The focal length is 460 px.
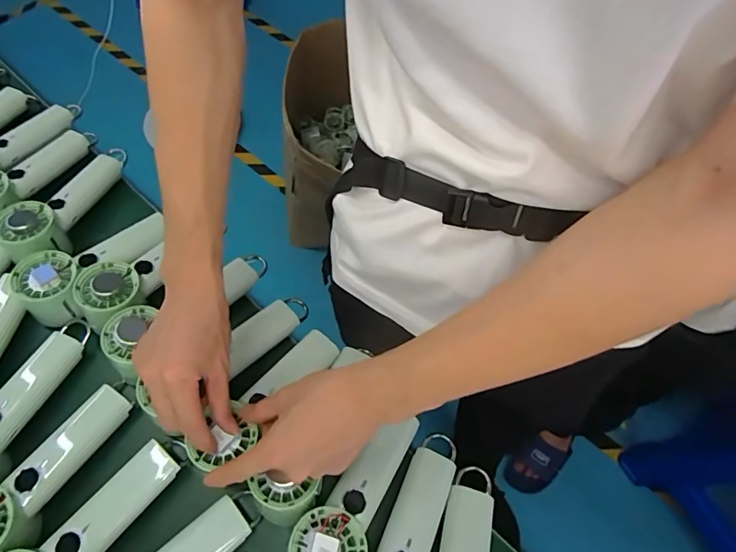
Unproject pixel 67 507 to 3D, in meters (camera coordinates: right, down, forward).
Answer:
(-0.272, 0.208, 0.394)

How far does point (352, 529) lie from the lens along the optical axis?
38.6cm

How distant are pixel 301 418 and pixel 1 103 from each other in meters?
0.656

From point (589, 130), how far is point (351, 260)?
0.710 feet

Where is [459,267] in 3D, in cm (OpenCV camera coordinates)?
(6.8, -0.7, 35.6)

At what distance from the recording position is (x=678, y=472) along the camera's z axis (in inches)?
44.21

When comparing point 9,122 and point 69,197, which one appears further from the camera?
point 9,122

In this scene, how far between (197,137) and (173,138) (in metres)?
0.019

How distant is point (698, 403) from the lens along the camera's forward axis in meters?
1.155

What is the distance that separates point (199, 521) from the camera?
15.86 inches

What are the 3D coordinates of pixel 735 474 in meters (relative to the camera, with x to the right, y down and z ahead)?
(0.764, 0.414, 1.025)

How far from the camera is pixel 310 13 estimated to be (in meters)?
1.215

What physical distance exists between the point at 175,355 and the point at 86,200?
330 millimetres

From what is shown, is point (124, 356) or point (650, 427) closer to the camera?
point (124, 356)

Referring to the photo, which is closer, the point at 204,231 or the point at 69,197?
the point at 204,231

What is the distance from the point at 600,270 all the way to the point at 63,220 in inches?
21.86

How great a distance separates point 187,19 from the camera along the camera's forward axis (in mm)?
324

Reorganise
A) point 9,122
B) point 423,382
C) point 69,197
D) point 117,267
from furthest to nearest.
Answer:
point 9,122, point 69,197, point 117,267, point 423,382

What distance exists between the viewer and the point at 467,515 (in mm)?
426

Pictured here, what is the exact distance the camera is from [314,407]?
1.092 feet

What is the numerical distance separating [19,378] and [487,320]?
45.2 cm

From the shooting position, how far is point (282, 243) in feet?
4.615

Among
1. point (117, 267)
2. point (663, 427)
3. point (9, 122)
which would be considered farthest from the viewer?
point (663, 427)
